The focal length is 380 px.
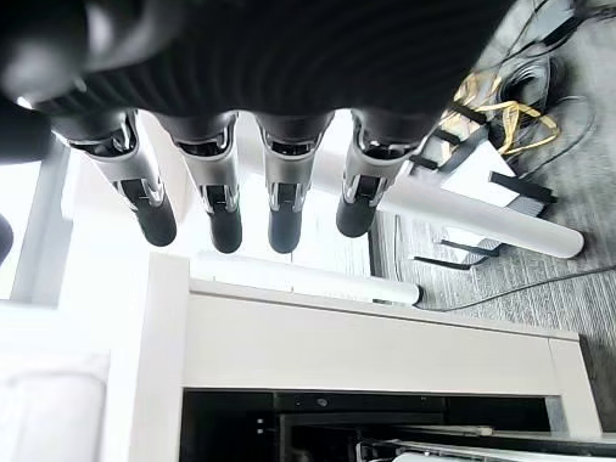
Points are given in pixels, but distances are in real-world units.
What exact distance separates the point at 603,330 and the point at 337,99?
849 millimetres

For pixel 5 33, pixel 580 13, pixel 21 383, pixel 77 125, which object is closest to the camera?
pixel 5 33

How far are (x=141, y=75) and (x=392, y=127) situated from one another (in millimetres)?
59

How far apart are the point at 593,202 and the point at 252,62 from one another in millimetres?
920

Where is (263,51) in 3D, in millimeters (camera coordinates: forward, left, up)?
(64, 7, 28)

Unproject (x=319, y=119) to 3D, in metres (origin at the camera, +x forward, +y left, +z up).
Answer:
(0.099, -0.003, 0.027)

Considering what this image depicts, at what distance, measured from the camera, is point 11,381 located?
25.89 inches

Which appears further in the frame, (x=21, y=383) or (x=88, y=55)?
(x=21, y=383)

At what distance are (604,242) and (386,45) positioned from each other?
88.3 centimetres

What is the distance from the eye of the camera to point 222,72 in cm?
6.7

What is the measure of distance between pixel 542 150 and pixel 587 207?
0.526ft

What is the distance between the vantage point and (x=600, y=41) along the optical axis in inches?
34.61

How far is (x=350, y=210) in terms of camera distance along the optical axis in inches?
6.13

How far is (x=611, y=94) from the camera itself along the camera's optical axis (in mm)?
835

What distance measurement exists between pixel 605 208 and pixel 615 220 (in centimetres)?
3.1

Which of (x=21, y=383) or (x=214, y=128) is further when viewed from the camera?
(x=21, y=383)

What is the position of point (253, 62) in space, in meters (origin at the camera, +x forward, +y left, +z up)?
(0.066, 0.009, 0.027)

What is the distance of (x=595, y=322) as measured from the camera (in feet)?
2.408

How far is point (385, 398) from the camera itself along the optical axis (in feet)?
1.430

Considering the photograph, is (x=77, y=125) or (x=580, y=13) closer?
(x=77, y=125)

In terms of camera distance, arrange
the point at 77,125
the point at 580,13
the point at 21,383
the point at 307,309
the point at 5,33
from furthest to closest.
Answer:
the point at 580,13
the point at 21,383
the point at 307,309
the point at 77,125
the point at 5,33

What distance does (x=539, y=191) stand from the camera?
86.6 centimetres

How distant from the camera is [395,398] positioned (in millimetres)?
442
